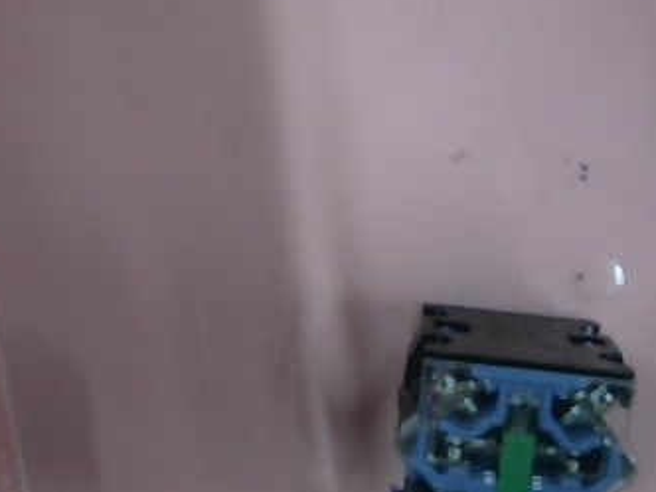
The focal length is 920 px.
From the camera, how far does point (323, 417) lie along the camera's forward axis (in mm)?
172

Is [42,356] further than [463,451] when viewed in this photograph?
Yes

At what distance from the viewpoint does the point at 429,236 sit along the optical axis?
16.3 centimetres

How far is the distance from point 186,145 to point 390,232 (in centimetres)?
3.9

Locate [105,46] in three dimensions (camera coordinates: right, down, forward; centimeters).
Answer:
(-3.7, -3.4, 15.9)

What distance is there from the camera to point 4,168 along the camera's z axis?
0.164 metres

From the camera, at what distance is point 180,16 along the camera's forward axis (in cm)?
15.7

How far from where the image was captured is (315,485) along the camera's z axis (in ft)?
0.576

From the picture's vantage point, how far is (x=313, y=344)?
169 mm

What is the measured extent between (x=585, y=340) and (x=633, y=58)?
0.049 m

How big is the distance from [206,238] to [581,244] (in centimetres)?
6.7

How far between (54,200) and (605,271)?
9.8cm

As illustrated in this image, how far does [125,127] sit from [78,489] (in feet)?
0.225

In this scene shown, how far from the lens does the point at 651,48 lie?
5.97 inches

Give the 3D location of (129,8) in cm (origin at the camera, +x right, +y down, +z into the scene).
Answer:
(-3.3, -4.0, 15.7)

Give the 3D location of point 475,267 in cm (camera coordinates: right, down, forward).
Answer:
(2.6, 0.4, 16.4)

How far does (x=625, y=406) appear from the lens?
0.456 ft

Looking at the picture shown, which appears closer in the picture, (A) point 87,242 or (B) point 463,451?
(B) point 463,451

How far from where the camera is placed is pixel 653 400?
166 mm
